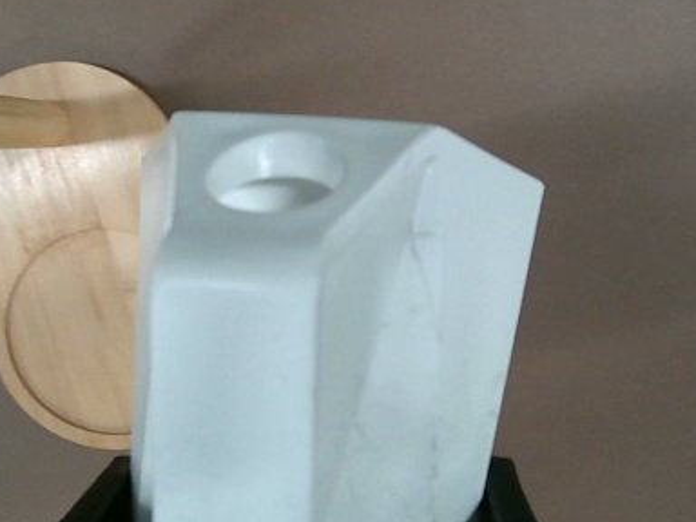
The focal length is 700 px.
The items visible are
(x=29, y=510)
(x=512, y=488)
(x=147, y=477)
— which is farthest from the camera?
(x=29, y=510)

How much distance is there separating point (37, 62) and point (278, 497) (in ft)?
1.162

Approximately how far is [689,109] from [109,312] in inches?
13.66

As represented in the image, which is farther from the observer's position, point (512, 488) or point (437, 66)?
point (437, 66)

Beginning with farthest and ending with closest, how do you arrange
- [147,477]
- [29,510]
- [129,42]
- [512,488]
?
[29,510] > [129,42] > [512,488] > [147,477]

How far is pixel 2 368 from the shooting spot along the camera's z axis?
1.306ft

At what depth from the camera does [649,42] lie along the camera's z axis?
1.266 ft

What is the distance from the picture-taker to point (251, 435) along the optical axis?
3.76 inches

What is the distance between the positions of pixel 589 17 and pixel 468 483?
0.324 metres

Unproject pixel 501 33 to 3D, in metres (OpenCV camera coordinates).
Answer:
(0.085, -0.126, 0.383)

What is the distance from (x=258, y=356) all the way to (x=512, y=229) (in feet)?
0.199

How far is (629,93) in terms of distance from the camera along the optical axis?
390 mm

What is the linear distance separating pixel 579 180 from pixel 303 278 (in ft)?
1.120

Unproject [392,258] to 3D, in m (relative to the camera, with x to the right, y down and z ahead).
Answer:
(0.007, 0.000, 0.113)

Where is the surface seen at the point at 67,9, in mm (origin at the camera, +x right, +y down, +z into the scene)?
(-151, -136, 376)

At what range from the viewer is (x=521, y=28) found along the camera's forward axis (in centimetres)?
38.3

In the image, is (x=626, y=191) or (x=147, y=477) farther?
(x=626, y=191)

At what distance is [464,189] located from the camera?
0.122 meters

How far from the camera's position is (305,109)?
0.389 metres

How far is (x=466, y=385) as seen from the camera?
0.427ft

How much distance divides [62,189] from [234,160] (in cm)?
30.1

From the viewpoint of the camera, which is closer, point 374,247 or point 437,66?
point 374,247

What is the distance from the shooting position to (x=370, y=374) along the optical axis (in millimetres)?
118
